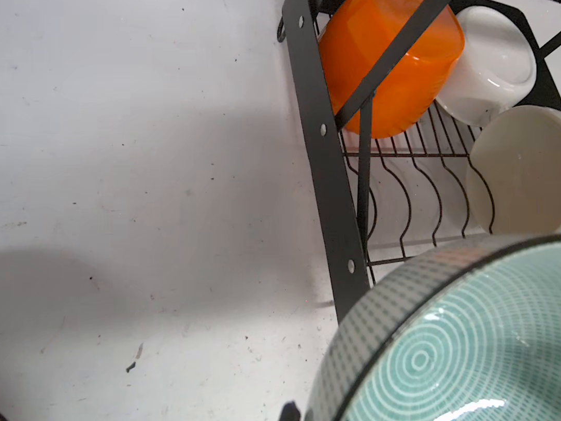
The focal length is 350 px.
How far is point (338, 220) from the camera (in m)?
0.243
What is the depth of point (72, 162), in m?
0.242
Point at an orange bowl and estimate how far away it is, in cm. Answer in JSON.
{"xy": [356, 31], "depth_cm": 26.7}
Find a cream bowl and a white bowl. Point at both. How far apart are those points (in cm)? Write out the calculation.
Cream bowl: pixel (536, 173), depth: about 29.9 cm
White bowl: pixel (487, 66), depth: about 32.5 cm
Offset in the image plane: about 10.0 cm
Depth offset = 32.5 - 29.9 = 2.6 cm
Distance = sqrt(offset in the image plane^2 + depth offset^2) = sqrt(10.0^2 + 2.6^2) = 10.3 cm
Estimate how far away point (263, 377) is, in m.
0.242
